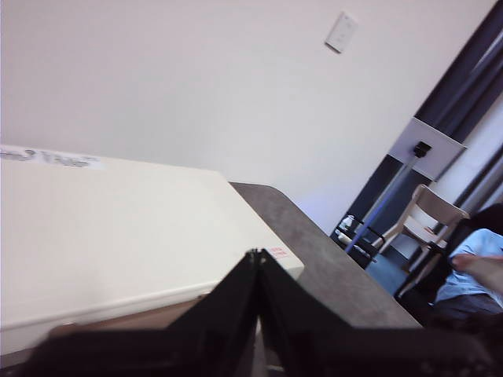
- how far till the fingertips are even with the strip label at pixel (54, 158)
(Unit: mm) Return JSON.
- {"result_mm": 232}
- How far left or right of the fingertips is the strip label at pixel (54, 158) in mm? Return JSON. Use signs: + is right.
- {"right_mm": -198}
